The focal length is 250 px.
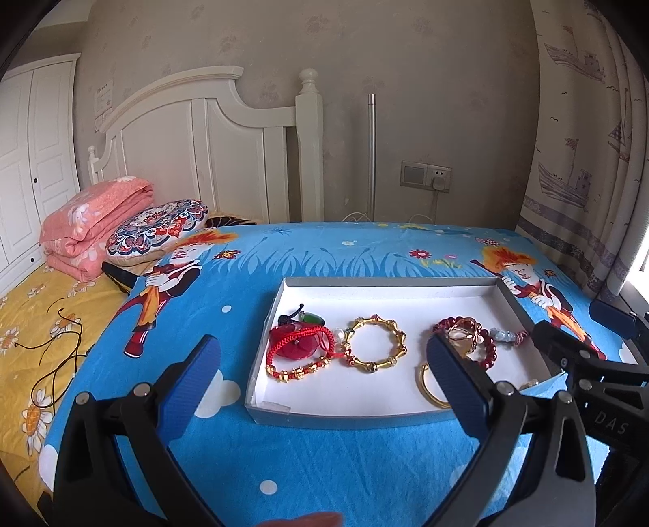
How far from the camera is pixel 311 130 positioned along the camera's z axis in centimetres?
70.6

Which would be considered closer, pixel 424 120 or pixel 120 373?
pixel 120 373

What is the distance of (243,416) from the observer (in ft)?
0.584

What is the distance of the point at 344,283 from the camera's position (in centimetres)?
29.9

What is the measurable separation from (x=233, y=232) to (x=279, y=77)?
0.637 m

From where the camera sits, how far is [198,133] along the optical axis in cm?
80.2

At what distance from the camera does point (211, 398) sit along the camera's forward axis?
0.190 meters

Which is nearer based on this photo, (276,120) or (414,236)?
(414,236)

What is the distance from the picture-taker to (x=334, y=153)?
31.33 inches

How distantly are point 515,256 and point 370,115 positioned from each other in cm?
54.7

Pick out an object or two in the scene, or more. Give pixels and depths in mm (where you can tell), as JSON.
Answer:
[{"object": "yellow sheet", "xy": [37, 345]}, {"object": "gold bamboo-link bracelet", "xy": [375, 345]}, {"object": "pink folded quilt", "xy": [93, 219]}, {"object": "curtain", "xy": [584, 162]}, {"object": "shallow white tray", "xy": [390, 294], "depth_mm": 300}, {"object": "patterned cushion", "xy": [158, 227], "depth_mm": 595}]

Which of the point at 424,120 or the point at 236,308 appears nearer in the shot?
the point at 236,308

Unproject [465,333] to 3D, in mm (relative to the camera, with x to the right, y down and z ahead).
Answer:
(155, 73, 236)

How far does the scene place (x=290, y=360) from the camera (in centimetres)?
22.8

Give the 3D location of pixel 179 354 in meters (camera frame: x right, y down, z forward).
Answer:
(-0.159, 0.097, 0.232)

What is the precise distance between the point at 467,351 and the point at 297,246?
318 mm

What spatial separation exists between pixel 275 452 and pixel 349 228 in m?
0.426

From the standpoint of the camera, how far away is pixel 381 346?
0.795 ft
